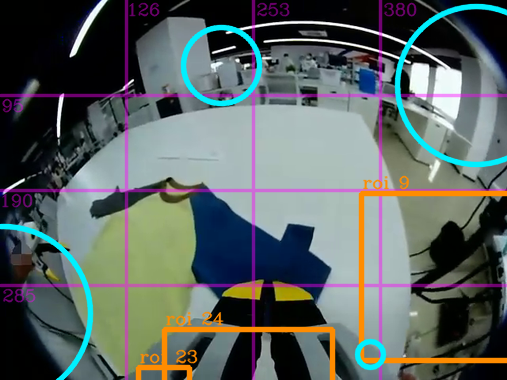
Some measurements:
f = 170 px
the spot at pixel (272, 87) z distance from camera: 70 in
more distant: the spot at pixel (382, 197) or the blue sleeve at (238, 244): the spot at pixel (382, 197)
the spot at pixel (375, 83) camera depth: 55 in
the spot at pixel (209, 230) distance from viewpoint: 11 in
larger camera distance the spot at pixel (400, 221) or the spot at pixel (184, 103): the spot at pixel (184, 103)
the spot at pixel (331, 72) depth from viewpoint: 57 in
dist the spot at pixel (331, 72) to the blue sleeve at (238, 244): 88 in
